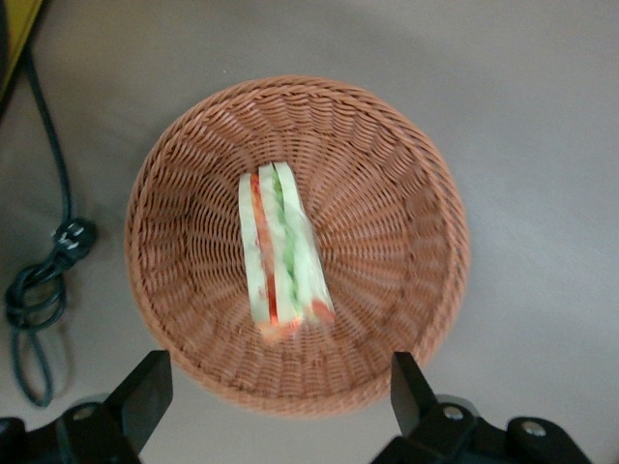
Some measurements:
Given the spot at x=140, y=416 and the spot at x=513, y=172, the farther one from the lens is the spot at x=513, y=172.
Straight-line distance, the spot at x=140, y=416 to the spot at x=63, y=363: thirty-eight centimetres.
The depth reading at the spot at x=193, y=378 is thirty-four centimetres.
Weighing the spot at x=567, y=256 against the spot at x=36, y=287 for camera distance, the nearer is the spot at x=567, y=256.
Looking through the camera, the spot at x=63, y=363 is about forty-one centimetres away.
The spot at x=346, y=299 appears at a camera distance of thirty-six centimetres.
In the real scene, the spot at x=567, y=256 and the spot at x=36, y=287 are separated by fifty-three centimetres, point to point.
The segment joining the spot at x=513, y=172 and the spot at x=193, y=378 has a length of thirty-four centimetres.
